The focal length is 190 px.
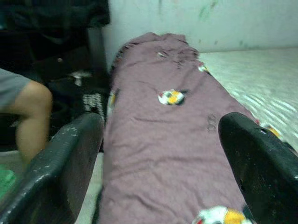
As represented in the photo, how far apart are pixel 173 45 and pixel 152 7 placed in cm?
28.3

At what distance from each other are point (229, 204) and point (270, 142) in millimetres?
325

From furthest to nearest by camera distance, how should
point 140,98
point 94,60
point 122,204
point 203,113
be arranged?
point 94,60 → point 140,98 → point 203,113 → point 122,204

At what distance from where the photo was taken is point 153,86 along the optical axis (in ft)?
2.616

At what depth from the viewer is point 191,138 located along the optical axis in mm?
496

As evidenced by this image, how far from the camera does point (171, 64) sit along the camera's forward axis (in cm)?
98.2

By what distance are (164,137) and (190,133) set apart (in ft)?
0.242

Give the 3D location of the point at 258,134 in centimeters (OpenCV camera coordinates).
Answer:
(4.2, 0.9, 7.2)

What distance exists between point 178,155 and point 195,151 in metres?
0.043

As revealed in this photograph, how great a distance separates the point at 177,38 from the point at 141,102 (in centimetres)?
72.1

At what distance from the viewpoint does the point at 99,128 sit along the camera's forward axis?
0.099 metres

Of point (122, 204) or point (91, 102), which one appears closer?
point (122, 204)

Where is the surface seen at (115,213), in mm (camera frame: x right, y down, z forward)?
(-65, 191, 355)

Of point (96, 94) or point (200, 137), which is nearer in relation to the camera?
point (200, 137)

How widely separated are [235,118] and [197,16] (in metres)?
1.339

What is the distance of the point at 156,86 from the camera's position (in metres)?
0.800

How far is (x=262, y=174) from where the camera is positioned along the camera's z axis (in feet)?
0.214

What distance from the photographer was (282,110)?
2.088ft

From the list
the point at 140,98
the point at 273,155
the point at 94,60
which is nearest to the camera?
the point at 273,155

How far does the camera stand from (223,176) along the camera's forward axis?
38.7 cm

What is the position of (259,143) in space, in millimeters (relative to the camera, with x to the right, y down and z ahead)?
(40, 12, 68)

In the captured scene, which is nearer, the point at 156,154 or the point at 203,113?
the point at 156,154

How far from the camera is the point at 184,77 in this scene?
2.811 ft
